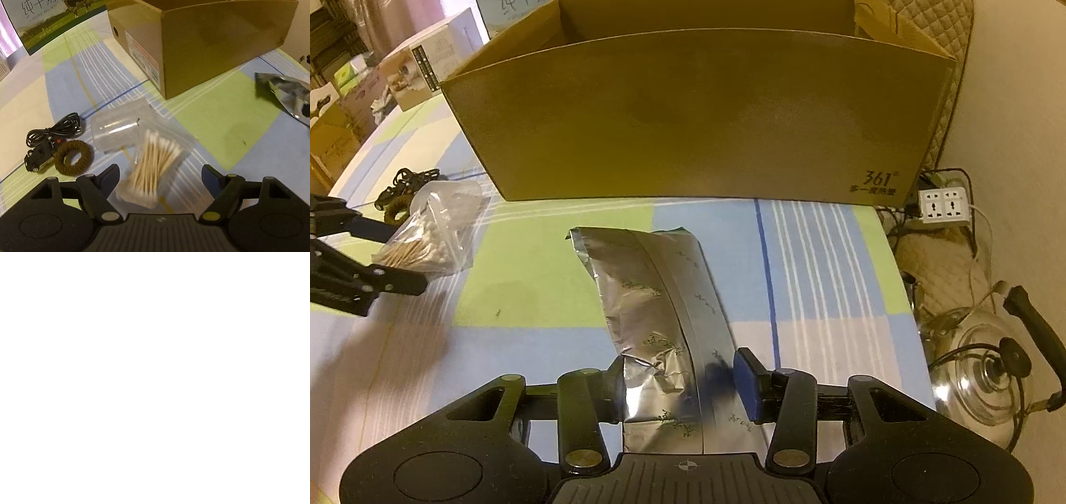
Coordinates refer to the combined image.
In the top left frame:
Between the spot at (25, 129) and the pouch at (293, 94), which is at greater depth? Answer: the spot at (25, 129)
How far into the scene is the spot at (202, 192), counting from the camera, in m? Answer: 0.170m
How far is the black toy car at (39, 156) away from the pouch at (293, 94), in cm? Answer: 35.6cm
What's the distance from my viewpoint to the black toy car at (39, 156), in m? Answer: 0.190m
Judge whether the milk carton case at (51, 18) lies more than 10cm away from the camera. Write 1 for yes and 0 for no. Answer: 1
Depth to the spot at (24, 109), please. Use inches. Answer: 10.2in
